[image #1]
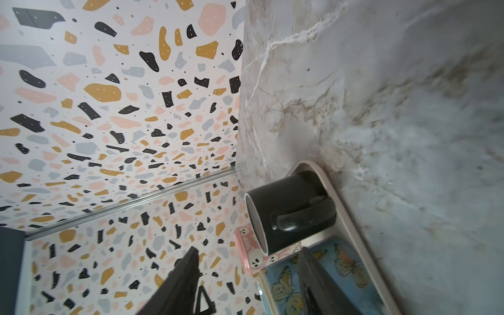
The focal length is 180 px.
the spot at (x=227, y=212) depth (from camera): 90.3cm.
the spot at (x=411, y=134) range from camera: 12.5cm.
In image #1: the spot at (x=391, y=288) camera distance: 17.3cm.
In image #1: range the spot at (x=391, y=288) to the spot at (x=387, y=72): 18.7cm.
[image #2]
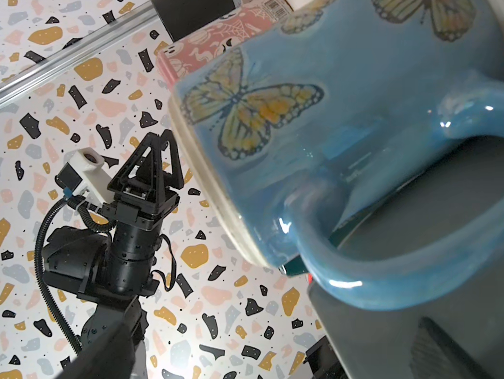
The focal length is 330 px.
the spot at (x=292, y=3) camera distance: 24.8cm.
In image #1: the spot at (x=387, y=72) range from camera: 13.0cm.
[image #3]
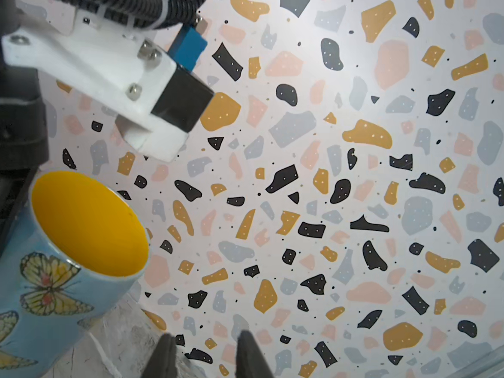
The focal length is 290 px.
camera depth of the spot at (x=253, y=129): 47.4cm.
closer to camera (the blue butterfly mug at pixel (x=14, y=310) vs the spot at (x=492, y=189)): The blue butterfly mug at pixel (x=14, y=310).
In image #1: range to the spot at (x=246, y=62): 39.7cm.
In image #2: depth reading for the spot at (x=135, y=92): 81.2cm.
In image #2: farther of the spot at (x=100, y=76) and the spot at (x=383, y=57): The spot at (x=100, y=76).
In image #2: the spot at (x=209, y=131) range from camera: 9.8cm.
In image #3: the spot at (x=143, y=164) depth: 47.4cm.
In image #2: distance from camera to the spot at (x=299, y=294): 83.7cm.
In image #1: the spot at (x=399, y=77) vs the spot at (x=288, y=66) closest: The spot at (x=399, y=77).
